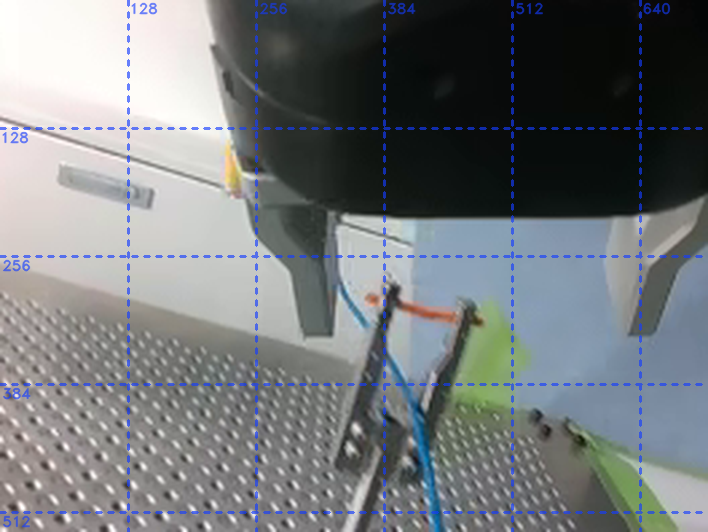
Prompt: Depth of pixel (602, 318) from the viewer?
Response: 38.3 inches

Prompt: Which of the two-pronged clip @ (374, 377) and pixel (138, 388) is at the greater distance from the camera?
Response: pixel (138, 388)

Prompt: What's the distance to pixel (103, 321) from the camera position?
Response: 23.8 inches

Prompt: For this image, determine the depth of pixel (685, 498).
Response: 24.1 inches

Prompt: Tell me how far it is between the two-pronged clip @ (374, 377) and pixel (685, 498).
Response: 18.1 inches

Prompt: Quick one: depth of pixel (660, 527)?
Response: 21.4 inches

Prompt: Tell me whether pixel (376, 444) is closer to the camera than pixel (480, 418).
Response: yes

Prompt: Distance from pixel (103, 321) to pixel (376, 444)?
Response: 15.4 inches

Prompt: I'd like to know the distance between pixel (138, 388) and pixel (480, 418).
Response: 10.7 inches

